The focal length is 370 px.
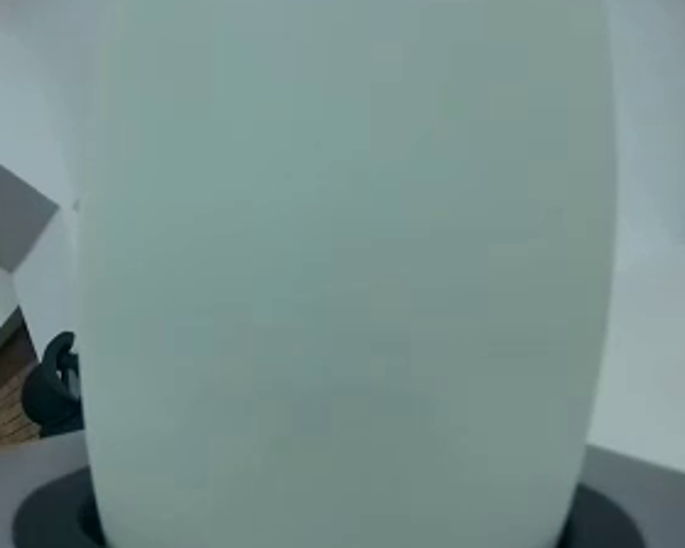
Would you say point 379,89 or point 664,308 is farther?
point 664,308

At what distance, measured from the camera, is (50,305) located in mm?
868

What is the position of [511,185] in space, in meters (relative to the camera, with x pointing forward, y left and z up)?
(0.047, -0.023, 0.012)

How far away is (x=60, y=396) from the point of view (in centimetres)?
66.5

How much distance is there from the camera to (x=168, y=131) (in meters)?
0.05

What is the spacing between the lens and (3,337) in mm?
1187

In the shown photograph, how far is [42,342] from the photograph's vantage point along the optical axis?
909mm

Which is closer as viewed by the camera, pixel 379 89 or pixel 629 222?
pixel 379 89

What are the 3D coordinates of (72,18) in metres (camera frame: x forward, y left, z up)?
(0.789, 0.803, 0.735)

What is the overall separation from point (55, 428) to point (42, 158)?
27.40 inches

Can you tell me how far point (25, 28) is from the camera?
0.85 metres

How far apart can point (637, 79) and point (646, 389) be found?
572 mm

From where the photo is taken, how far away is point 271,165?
4.6cm

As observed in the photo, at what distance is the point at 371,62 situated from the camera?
4.4 centimetres

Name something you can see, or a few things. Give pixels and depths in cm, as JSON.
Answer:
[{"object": "folder", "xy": [357, 151], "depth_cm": 4.6}]

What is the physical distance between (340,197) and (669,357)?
2.510 feet

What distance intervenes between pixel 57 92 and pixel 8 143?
220mm

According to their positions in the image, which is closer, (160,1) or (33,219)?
(160,1)
